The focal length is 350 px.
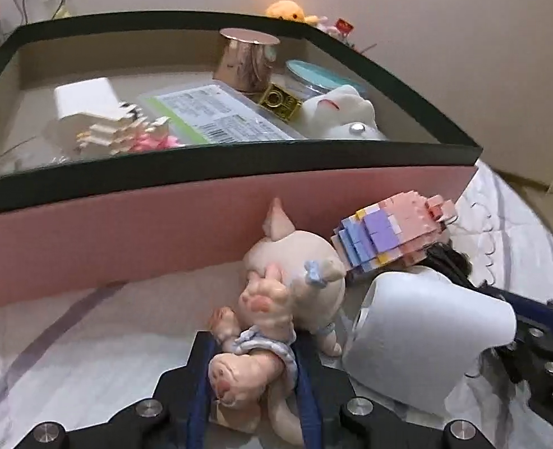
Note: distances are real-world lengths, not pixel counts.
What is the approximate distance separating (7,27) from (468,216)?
1484 mm

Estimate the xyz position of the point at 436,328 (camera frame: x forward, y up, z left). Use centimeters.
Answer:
(10.1, -3.3, -5.3)

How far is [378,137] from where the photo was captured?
16.7 cm

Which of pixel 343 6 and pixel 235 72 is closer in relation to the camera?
pixel 235 72

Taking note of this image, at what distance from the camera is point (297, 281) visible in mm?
105

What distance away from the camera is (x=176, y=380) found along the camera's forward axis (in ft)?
0.275

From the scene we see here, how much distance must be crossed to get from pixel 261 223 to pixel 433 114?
0.153 m

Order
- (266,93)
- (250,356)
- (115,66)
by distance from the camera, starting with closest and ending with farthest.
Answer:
(250,356), (266,93), (115,66)

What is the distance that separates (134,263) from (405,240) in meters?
0.101

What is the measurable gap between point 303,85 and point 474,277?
0.554 ft

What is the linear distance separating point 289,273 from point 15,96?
25.1 cm

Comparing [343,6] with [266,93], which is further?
[343,6]

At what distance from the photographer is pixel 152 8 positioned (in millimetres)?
1021

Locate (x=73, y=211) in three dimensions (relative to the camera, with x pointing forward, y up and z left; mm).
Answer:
(92, 5, 61)

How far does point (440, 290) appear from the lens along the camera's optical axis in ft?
0.347

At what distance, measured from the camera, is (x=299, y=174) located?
12.4 cm

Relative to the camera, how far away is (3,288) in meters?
0.096

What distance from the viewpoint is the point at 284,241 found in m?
0.119

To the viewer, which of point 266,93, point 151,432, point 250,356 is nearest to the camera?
point 151,432

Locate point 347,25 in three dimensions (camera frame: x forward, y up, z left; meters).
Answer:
(1.209, 0.805, -0.297)

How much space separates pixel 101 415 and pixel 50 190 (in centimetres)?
7.3

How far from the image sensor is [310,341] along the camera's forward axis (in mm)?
107

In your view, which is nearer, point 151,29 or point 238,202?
point 238,202
